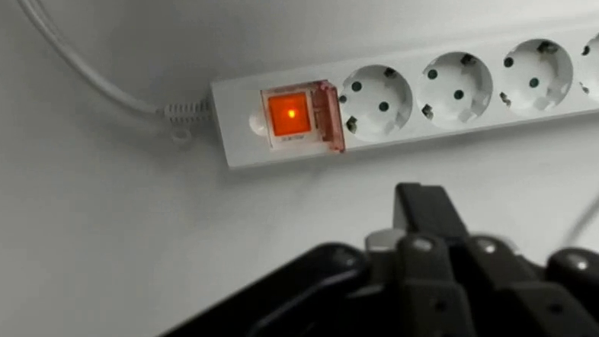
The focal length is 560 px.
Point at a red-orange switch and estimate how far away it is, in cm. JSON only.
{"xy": [286, 104], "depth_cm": 30.7}
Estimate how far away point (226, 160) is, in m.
0.314
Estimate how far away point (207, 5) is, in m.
0.317
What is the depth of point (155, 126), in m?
0.336
